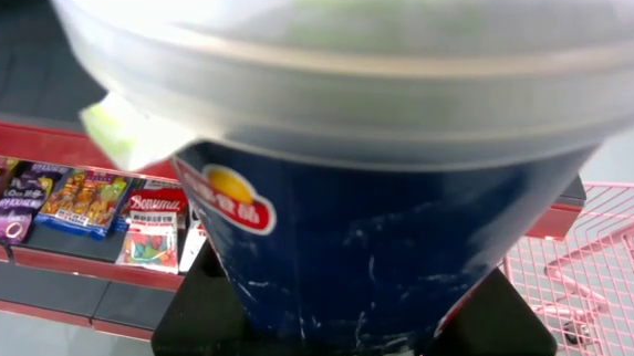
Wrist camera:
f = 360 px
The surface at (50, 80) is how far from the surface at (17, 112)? 5.6 centimetres
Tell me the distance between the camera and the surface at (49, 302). 104.9 centimetres
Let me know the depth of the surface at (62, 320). 104.6 centimetres
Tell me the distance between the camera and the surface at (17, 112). 37.4 centimetres
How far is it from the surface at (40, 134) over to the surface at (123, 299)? 86.4 centimetres
